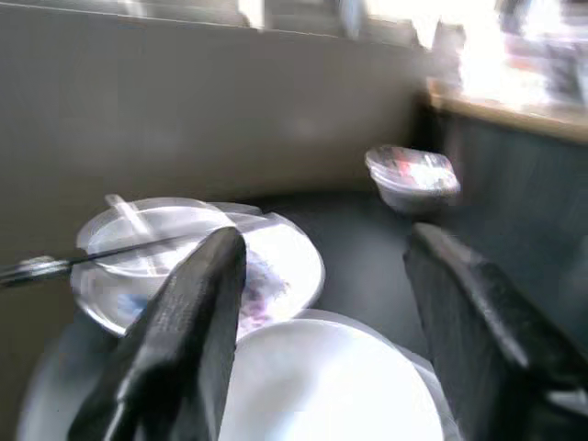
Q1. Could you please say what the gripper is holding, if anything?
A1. The gripper's fingers are spread open and it does not appear to be holding anything.

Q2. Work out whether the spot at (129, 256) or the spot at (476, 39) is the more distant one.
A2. It's the spot at (476, 39).

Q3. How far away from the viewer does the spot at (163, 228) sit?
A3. 39.4cm or so.

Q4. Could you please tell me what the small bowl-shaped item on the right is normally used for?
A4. Holding or serving food

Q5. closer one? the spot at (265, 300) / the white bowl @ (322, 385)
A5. The white bowl @ (322, 385) sits closer.

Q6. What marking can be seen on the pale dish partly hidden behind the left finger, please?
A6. A blurry pink and purple pattern

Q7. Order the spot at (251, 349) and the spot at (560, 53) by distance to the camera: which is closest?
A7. Should be the spot at (251, 349).

